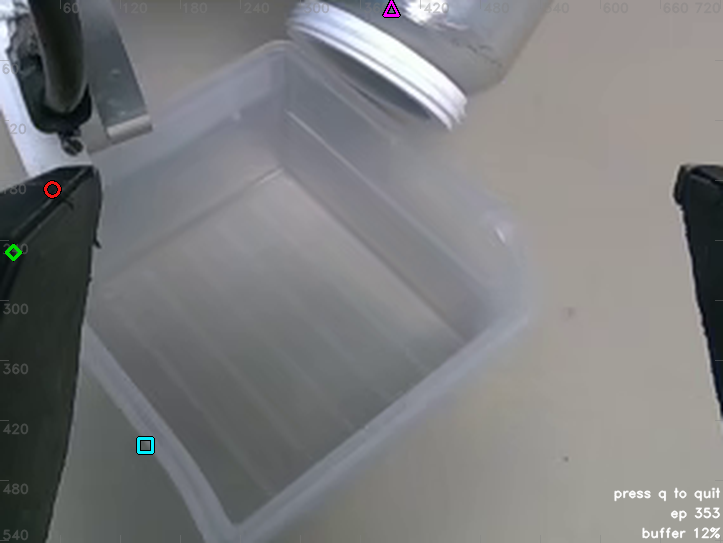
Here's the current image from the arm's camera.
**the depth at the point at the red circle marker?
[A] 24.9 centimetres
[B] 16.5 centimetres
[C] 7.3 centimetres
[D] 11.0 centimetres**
[D] 11.0 centimetres

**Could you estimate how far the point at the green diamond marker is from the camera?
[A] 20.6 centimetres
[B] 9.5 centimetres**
[B] 9.5 centimetres

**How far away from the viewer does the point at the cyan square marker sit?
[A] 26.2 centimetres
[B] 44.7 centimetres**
[A] 26.2 centimetres

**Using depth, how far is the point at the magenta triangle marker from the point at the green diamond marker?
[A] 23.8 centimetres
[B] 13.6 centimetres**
[B] 13.6 centimetres

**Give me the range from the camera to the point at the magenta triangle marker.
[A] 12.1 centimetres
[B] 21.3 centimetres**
[B] 21.3 centimetres

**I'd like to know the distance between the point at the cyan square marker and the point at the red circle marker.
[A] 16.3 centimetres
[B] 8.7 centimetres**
[A] 16.3 centimetres

